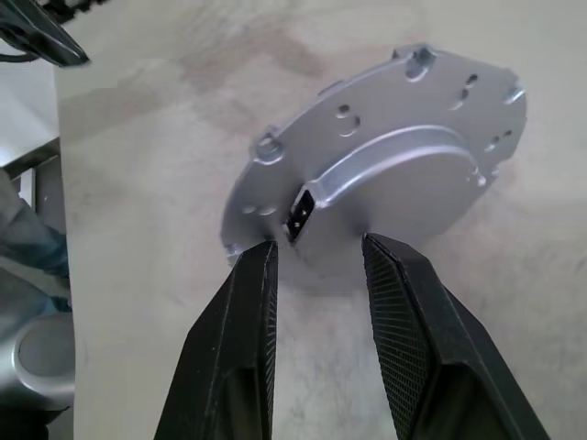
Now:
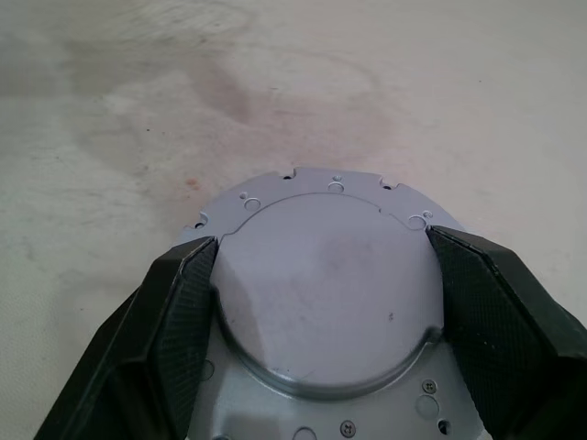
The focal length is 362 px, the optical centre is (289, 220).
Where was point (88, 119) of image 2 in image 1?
[211, 109]
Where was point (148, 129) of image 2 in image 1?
[252, 104]
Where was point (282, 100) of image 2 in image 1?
[345, 51]
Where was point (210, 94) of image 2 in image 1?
[289, 64]
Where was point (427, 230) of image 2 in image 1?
on the gripper
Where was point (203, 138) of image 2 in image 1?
[292, 100]
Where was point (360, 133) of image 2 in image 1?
hidden
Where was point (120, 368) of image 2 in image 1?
on the gripper
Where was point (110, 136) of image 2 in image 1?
[229, 116]
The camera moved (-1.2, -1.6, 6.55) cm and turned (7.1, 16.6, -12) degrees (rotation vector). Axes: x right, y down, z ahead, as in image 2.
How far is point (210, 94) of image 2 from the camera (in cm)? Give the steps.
In image 1: (289, 64)
Lens distortion: small
With the camera's turn undone = (289, 64) rotated by (-7.1, -16.6, 12) degrees = (212, 103)
Parallax in y = 103 - 94 = 9 px, too small to triangulate
Depth: about 22.1 cm
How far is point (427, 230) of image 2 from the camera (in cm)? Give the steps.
In image 1: it moves with the camera, so can't triangulate
Depth: about 10.3 cm
